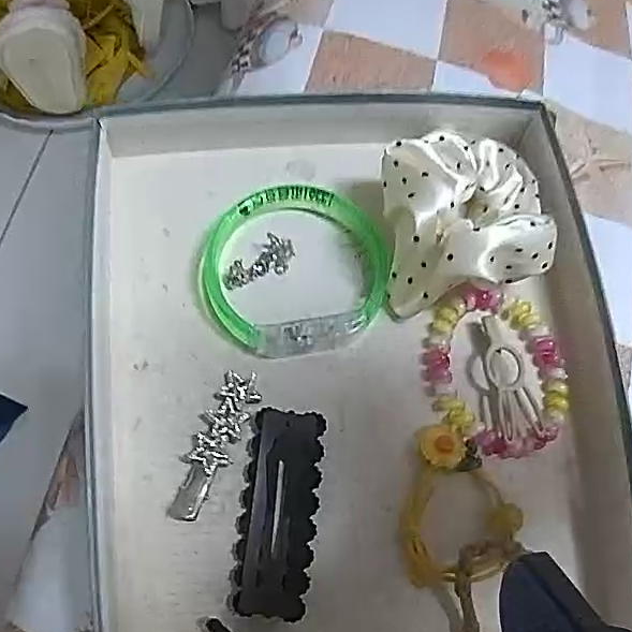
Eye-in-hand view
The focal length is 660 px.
How wide must the gripper open to fit around the black scalloped hair clip located at 282,476?
2.8 centimeters
how big is the black scalloped hair clip located at 282,476 lengthwise
7.9 centimeters
Straight-line distance, the black scalloped hair clip located at 282,476 to the dotted cream scrunchie located at 461,205?
13.1 centimeters
Along the viewing direction, how far away is the black scalloped hair clip located at 282,476?
25.3 centimeters
